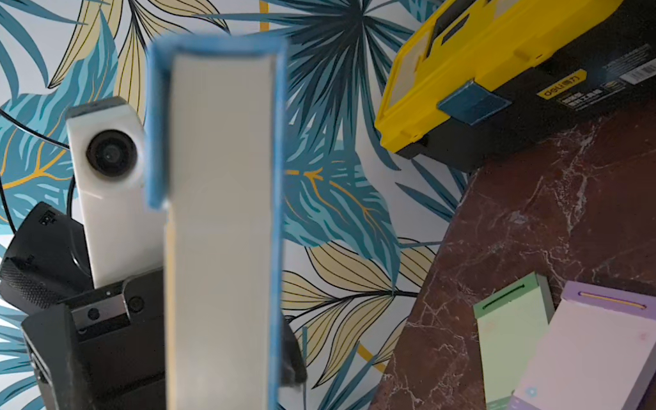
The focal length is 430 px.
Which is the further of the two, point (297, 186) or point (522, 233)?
point (297, 186)

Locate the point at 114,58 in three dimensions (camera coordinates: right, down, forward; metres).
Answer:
(-0.347, -0.225, 0.672)

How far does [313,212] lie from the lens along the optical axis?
0.789m

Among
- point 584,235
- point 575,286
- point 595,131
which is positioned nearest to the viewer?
point 575,286

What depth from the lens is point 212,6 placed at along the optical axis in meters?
0.724

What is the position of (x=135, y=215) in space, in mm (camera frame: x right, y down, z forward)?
(-88, 3, 185)

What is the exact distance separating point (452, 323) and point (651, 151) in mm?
287

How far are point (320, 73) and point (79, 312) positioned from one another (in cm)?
66.3

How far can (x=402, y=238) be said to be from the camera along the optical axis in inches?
33.19

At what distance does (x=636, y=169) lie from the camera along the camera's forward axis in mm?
552

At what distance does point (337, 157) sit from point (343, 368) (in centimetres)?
36.5

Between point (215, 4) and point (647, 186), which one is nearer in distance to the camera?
point (647, 186)

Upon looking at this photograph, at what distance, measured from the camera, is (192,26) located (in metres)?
0.713

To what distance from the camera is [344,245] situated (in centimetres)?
80.9

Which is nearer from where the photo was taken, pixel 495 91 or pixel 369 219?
pixel 495 91

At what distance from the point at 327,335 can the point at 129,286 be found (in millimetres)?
658

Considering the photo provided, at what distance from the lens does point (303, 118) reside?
77.8cm

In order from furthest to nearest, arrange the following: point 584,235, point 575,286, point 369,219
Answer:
point 369,219 > point 584,235 > point 575,286

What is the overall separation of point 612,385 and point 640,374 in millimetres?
22

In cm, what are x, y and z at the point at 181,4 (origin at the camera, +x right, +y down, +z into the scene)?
(-24.1, -30.5, 70.7)

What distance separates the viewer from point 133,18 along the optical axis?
26.83 inches

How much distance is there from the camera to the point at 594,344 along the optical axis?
1.542ft

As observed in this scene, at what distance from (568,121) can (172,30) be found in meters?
0.569
